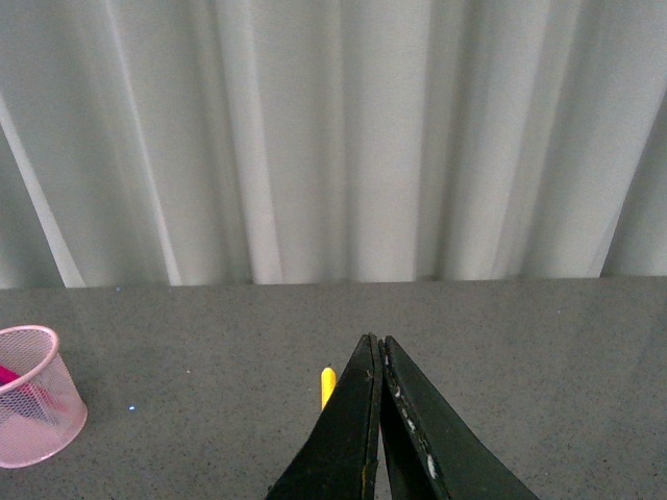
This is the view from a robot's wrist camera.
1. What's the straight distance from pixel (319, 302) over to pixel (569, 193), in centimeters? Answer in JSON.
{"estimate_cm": 39.4}
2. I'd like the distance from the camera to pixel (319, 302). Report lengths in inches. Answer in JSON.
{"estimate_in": 23.3}
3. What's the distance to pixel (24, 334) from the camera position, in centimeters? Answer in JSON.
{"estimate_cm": 38.5}
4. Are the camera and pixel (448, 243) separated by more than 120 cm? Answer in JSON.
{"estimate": false}
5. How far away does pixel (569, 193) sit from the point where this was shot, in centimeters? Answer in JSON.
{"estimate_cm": 59.6}
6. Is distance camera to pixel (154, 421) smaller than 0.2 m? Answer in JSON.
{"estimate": false}
